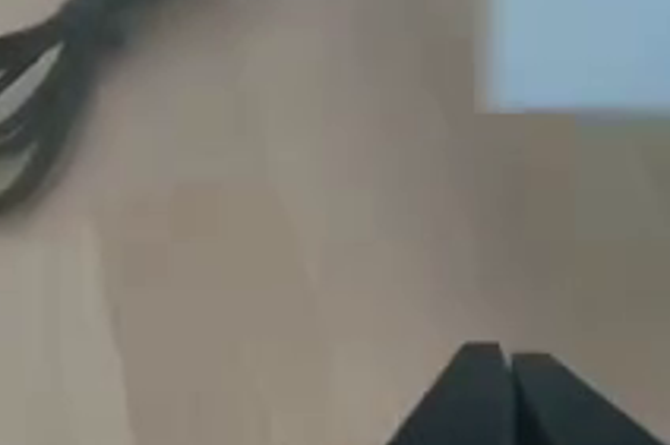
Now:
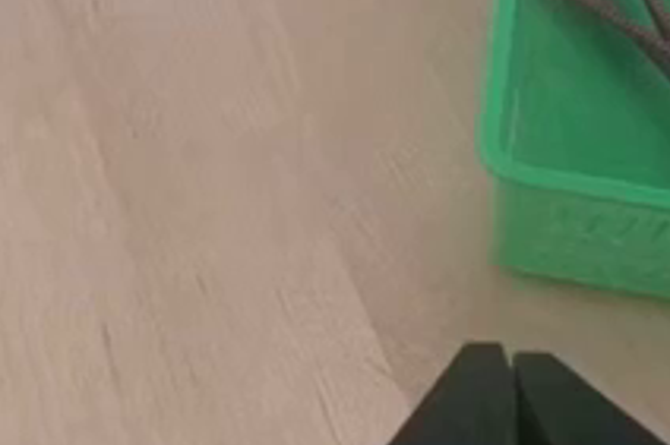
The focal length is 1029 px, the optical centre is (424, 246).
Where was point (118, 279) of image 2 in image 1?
[449, 175]
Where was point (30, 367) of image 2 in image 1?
[379, 247]
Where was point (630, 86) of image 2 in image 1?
out of view
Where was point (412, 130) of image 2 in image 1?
out of view
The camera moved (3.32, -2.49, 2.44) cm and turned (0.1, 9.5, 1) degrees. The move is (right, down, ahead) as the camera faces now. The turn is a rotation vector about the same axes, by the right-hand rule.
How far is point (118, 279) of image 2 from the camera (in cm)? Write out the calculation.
Same point in image 1: (449, 175)
Lens distortion: small
With the camera's turn undone = (449, 175) rotated by (-0.1, -9.5, -1) degrees = (276, 177)
Parallax in x = 276 - 118 = 158 px
Pixels from centre = 276 - 424 = -148 px
Depth = (focal length * move right - pixels from centre * move ahead) / parallax = (1029 * 3.32 - (-148) * 2.44) / 158 = (3416.28 - (-361.12)) / 158 = 3777.4 / 158 = 23.9 cm
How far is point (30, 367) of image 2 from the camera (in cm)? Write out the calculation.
Same point in image 1: (379, 247)
Lens distortion: small
With the camera's turn undone = (379, 247) rotated by (-0.1, -9.5, -1) degrees = (205, 251)
Parallax in x = 205 - 30 = 175 px
Pixels from centre = 205 - 424 = -219 px
Depth = (focal length * move right - pixels from centre * move ahead) / parallax = (1029 * 3.32 - (-219) * 2.44) / 175 = (3416.28 - (-534.36)) / 175 = 3950.64 / 175 = 22.6 cm
